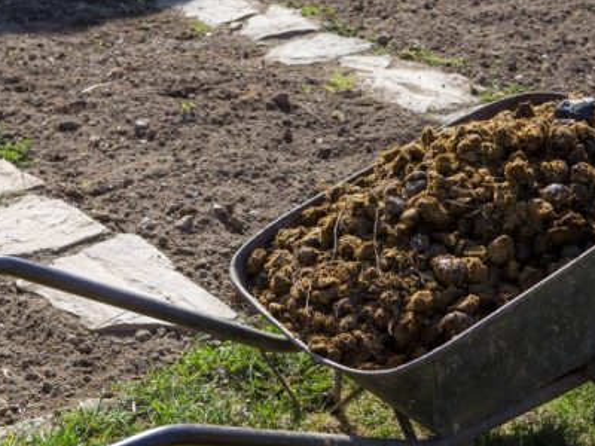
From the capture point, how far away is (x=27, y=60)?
6464 mm

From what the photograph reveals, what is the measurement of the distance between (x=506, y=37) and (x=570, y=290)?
364 centimetres

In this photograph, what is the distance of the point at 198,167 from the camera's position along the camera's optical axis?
5288 millimetres

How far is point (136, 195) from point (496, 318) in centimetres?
235

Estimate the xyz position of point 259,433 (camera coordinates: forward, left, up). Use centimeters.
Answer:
(287, 8, -45)

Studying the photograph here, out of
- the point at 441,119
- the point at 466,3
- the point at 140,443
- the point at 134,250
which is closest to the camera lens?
the point at 140,443

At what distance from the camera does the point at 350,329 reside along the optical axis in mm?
3204

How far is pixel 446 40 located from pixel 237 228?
7.16 ft

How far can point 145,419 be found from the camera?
3.79 m

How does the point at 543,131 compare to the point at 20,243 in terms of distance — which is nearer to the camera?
the point at 543,131

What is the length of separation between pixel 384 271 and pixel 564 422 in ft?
2.55

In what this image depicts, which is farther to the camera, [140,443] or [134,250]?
[134,250]

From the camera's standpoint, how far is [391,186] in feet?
11.4

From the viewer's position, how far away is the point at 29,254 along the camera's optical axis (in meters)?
4.66

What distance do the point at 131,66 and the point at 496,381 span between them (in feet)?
11.8

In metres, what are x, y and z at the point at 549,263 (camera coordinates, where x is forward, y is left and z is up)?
(3.25, -0.62, -0.10)

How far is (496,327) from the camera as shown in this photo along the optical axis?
3.04 metres

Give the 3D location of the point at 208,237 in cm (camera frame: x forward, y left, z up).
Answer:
(480, 32, -5)

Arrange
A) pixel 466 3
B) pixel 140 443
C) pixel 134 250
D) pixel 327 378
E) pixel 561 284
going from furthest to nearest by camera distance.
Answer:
pixel 466 3
pixel 134 250
pixel 327 378
pixel 561 284
pixel 140 443

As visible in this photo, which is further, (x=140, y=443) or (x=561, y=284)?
(x=561, y=284)

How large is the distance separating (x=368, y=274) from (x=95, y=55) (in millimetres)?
3535

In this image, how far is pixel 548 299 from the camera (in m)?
3.10

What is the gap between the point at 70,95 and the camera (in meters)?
6.02
